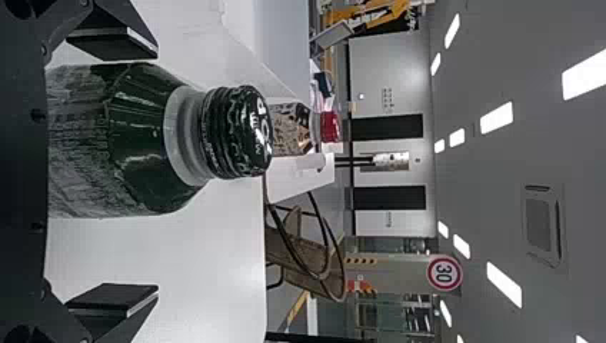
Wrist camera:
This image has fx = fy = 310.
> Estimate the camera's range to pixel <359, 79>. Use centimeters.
Approximately 718.6 cm.
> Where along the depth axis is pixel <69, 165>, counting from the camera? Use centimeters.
Close to 11.0 cm.
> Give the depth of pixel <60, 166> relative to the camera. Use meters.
That's 0.111 m.
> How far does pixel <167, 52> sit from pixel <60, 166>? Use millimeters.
Close to 196 mm.
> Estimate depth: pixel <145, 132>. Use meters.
0.107 m.
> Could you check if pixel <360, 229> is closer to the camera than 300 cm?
No
